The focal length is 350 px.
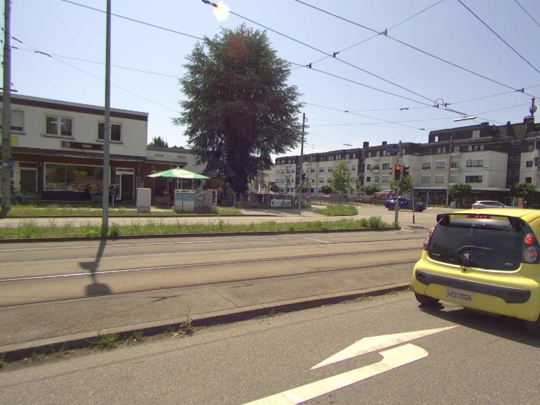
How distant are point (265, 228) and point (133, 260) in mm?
6205

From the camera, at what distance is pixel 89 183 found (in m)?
26.7

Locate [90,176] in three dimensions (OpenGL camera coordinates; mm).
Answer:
(-16208, 2279, -31001)

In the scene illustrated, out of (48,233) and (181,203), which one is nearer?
(48,233)

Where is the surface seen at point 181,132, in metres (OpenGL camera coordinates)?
(-9.86, 7.49, -38.48)

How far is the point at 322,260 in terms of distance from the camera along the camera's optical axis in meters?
7.93

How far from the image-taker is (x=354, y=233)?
13696mm

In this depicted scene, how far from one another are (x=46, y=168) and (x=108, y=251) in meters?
26.5

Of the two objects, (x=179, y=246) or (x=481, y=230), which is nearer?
(x=481, y=230)

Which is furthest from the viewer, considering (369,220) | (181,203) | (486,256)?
(181,203)

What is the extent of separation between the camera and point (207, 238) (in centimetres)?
1050

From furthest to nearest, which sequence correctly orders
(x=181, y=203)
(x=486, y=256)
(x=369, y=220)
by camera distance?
(x=181, y=203) > (x=369, y=220) > (x=486, y=256)

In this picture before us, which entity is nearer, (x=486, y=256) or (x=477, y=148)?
(x=486, y=256)

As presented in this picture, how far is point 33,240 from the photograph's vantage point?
871 cm

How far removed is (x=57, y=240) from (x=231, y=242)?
452 centimetres

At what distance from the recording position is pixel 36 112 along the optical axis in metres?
22.9

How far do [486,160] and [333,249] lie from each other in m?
66.2

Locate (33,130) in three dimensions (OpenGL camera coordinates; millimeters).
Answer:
(-15861, 4629, -22882)

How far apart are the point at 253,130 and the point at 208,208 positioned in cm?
1684

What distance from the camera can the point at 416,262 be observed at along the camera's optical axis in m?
5.11

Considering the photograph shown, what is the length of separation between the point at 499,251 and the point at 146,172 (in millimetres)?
29315

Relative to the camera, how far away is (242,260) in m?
7.62

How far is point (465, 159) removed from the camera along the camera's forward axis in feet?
219
